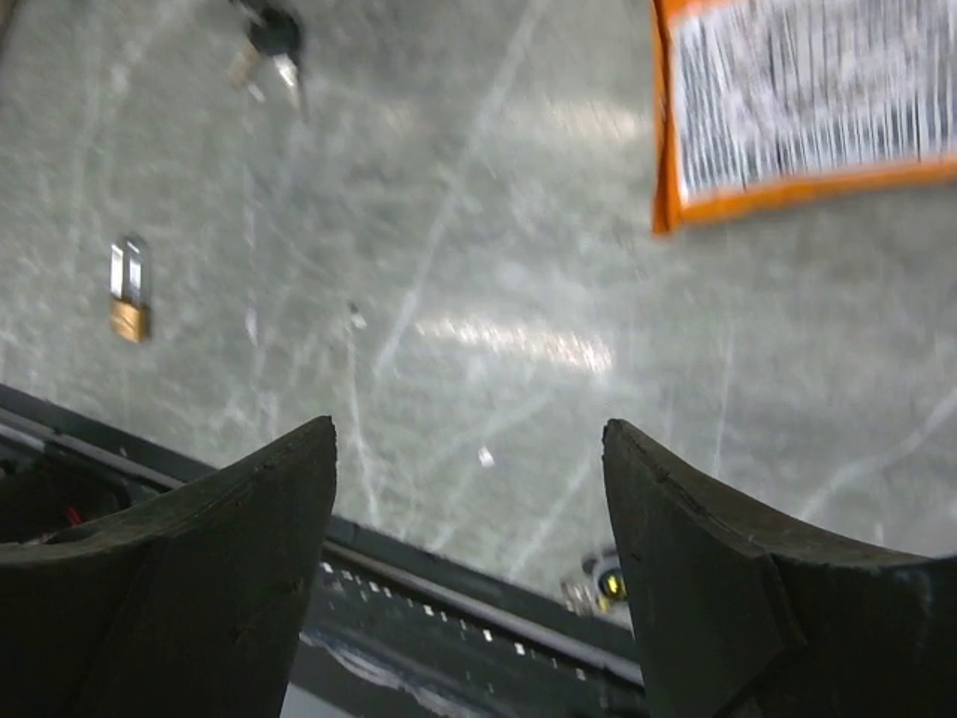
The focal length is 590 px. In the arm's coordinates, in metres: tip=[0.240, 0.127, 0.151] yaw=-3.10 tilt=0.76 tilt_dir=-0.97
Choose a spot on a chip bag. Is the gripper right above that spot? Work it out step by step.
Chip bag: pixel (793, 100)
Spot straight below the gripper: (622, 325)
Gap right in the image ≈ 0.063 m
Gap up in the image ≈ 0.089 m
Image right, in the arm's axes = (cos(yaw), sin(yaw)) = (cos(-3.10), sin(-3.10)) = (-0.999, -0.042)
Image up, in the arm's axes = (-sin(yaw), cos(yaw)) = (0.042, -0.999)
Move = gap right × image right + gap up × image up = 0.063 × (-0.999, -0.042) + 0.089 × (0.042, -0.999) = (-0.059, -0.092) m
Goal = tip + move = (0.240, 0.127) + (-0.059, -0.092) = (0.181, 0.035) m
Distance to move = √((-0.059)² + (-0.092)²) = 0.109 m
Lined up (within 0.02 m)? 0.109 ≥ 0.02, so no
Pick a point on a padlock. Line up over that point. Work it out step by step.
Padlock: pixel (127, 258)
Spot straight below the gripper: (622, 325)
Gap right in the image ≈ -0.358 m
Gap up in the image ≈ 0.019 m
Image right, in the arm's axes = (cos(yaw), sin(yaw)) = (cos(-3.10), sin(-3.10)) = (-0.999, -0.042)
Image up, in the arm's axes = (-sin(yaw), cos(yaw)) = (0.042, -0.999)
Move = gap right × image right + gap up × image up = -0.358 × (-0.999, -0.042) + 0.019 × (0.042, -0.999) = (0.358, -0.004) m
Goal = tip + move = (0.240, 0.127) + (0.358, -0.004) = (0.598, 0.123) m
Distance to move = √(0.358² + (-0.004)²) = 0.358 m
Already lined up (within 0.02 m)? 0.358 ≥ 0.02, so no
